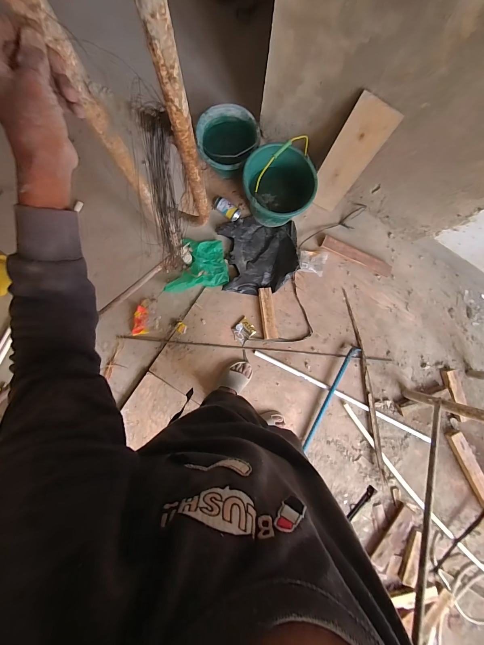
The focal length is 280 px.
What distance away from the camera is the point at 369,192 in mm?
1200

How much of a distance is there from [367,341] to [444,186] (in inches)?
26.17

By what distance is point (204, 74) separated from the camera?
1.230 meters

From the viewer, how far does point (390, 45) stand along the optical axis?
2.382 ft

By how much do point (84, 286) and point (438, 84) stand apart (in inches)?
39.36

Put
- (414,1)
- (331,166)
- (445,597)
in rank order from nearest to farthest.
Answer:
(414,1), (331,166), (445,597)

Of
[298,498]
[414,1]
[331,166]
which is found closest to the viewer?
[298,498]

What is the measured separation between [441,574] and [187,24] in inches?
105.83

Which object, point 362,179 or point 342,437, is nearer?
point 362,179

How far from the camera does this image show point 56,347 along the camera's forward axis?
1.022 ft

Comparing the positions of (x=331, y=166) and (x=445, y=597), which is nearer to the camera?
(x=331, y=166)

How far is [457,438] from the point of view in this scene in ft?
4.117

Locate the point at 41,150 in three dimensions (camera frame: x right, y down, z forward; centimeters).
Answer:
(-18.7, -16.1, 26.2)

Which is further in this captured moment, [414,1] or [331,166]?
[331,166]

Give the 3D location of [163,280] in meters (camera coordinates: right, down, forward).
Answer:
(-0.349, -0.186, 1.246)

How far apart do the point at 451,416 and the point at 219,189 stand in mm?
1487

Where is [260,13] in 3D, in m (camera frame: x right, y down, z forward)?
(0.090, -1.482, 1.344)

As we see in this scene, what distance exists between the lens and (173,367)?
4.143ft

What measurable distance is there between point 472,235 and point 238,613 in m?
1.368

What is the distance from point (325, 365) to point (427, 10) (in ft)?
3.658

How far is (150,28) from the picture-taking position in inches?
9.37

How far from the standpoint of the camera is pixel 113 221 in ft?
3.871

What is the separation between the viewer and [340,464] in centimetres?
127.8
